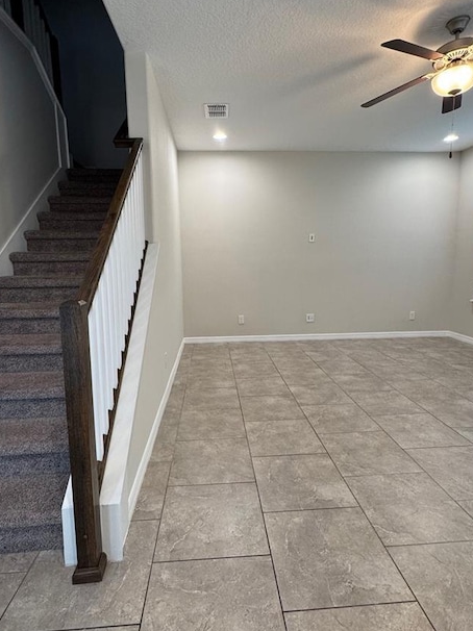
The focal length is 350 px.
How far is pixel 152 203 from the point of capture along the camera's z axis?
2648 mm

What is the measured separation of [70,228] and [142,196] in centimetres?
129

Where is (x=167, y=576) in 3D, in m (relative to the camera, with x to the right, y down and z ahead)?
(-0.28, 1.05, 1.43)

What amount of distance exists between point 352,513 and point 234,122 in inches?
153

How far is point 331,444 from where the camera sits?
95.6 inches

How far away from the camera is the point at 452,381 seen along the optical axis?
11.9 feet

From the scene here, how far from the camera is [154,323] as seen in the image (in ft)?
8.31

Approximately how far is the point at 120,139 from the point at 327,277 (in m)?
3.71

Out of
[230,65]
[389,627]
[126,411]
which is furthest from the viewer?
[230,65]

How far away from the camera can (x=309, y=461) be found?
7.28 ft

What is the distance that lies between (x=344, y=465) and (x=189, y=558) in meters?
1.10

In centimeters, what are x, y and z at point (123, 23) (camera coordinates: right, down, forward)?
(-73, -190, 218)

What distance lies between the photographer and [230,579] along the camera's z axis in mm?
1417

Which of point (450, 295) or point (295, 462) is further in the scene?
point (450, 295)

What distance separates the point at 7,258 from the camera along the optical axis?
2.88m

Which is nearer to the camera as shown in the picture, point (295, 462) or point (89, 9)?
point (295, 462)

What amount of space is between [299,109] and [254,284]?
7.84 feet

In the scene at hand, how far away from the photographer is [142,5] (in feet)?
6.64

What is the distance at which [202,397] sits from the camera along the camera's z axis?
10.6 ft

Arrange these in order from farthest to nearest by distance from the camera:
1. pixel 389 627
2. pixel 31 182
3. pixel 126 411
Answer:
pixel 31 182 > pixel 126 411 > pixel 389 627

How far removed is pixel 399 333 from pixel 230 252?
298 cm

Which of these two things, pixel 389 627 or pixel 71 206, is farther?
pixel 71 206

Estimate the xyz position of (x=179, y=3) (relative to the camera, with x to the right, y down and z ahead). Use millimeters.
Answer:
(-338, -1861, 1996)
